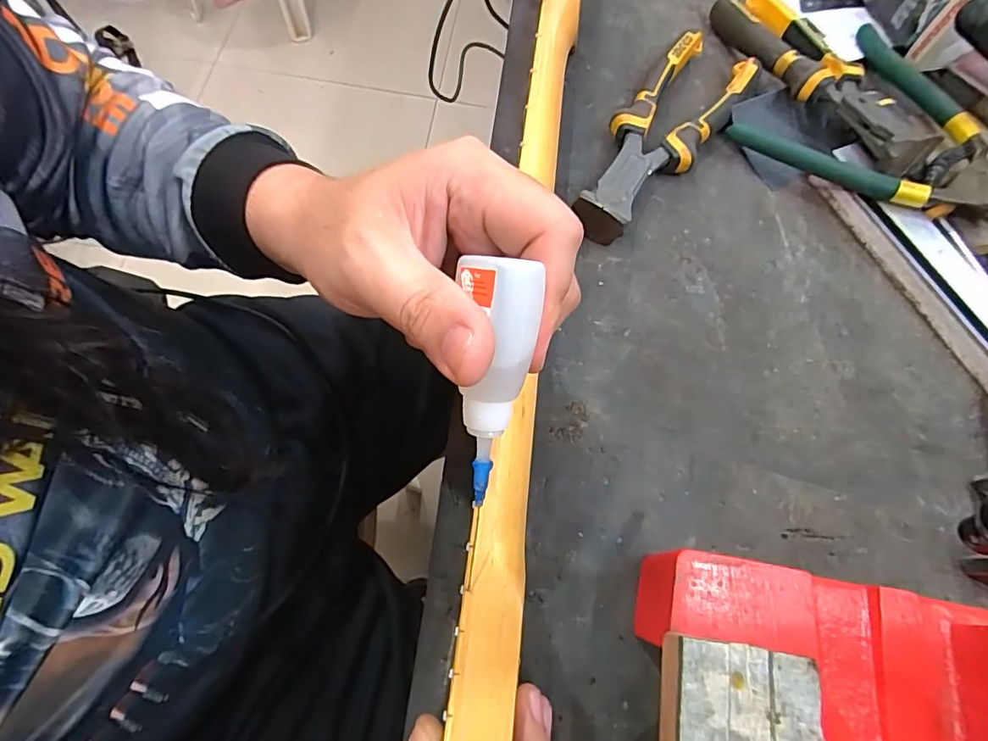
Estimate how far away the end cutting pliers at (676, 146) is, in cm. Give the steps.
Edges: (747, 58), (597, 244)
Physical span parallel to the image plane ≈ 16.9 cm
Apparent span = √((747 - 597)² + (244 - 58)²) = 239 px
Focal length ≈ 510 px
Distance from the camera = focal length × physical span / apparent span = 510 × 16.9 / 239 = 36.1 cm
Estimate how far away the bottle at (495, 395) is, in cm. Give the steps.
Edges: (479, 256), (479, 505)
Physical span parallel to the image plane ≈ 8.9 cm
Apparent span = 505 - 256 = 249 px
Distance from the camera = focal length × physical span / apparent span = 510 × 8.9 / 249 = 18.2 cm
